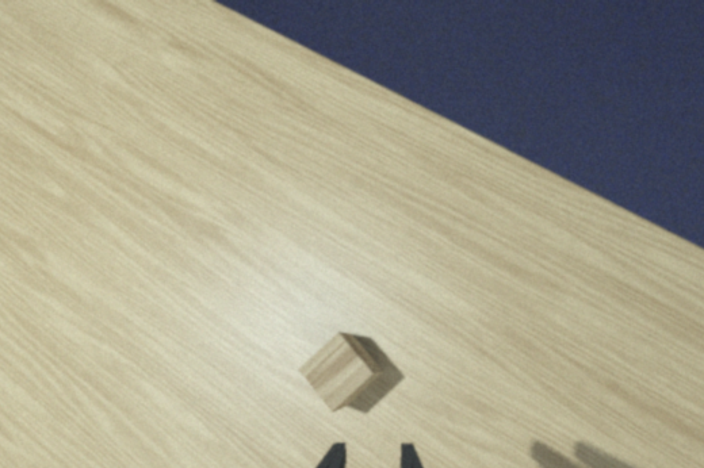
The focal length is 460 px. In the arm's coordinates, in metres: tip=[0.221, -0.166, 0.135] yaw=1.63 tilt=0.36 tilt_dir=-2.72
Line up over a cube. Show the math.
Cube: pixel (340, 371)
Spot straight below the gripper: (418, 405)
Gap right in the picture: about -0.044 m
Gap up in the picture: about 0.023 m
Picture right, in the arm's axes = (cos(yaw), sin(yaw)) = (cos(1.63), sin(1.63)) = (-0.059, 0.998)
Picture up, in the arm's axes = (-sin(yaw), cos(yaw)) = (-0.998, -0.059)
Move = gap right * picture right + gap up * picture up = -0.044 * (-0.059, 0.998) + 0.023 * (-0.998, -0.059) = (-0.020, -0.045) m
Target = tip + move = (0.221, -0.166) + (-0.020, -0.045) = (0.201, -0.211) m
Length of the move = sqrt((-0.020)^2 + (-0.045)^2) = 0.049 m
Lined up before moving (within 0.02 m)? 0.049 >= 0.02, so no
